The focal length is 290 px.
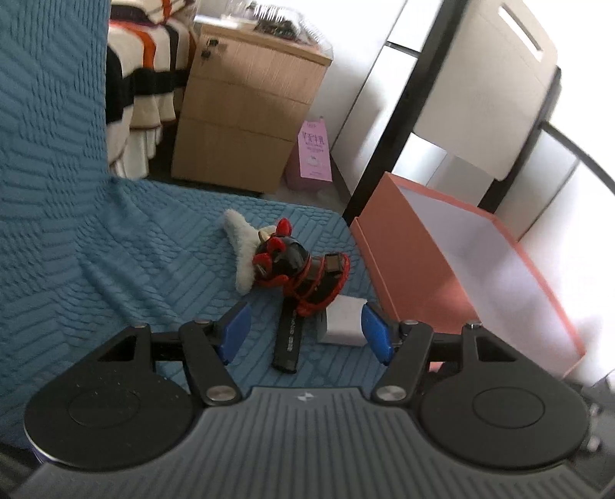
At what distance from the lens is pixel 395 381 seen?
64 millimetres

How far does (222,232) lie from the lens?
0.37 m

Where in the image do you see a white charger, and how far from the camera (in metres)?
(344,320), 0.299 metres

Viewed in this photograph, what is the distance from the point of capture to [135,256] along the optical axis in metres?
0.29

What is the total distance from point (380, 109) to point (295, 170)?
481mm

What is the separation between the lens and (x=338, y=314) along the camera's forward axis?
0.30m

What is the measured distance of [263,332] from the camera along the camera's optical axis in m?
0.29

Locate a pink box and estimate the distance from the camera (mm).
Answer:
[415,261], 329 mm

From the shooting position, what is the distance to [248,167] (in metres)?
1.07

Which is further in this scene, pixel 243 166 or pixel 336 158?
pixel 336 158

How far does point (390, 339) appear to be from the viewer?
94 mm

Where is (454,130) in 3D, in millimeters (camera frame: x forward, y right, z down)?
(426, 254, -187)

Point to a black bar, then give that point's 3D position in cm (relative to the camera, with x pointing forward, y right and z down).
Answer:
(289, 337), at (28.5, -1.8, 10.2)

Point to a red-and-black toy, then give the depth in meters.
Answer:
(303, 269), 0.290 meters

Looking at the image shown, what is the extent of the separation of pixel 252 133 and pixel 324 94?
60.4cm

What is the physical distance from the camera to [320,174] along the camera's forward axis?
130.5 cm

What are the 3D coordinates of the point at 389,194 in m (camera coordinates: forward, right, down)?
(0.398, 0.117, -0.063)

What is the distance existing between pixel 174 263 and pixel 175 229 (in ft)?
0.18

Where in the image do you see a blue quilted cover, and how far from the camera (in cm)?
(115, 249), 28.6 cm

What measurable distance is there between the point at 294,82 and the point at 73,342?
3.047ft

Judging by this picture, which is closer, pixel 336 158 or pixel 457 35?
pixel 457 35
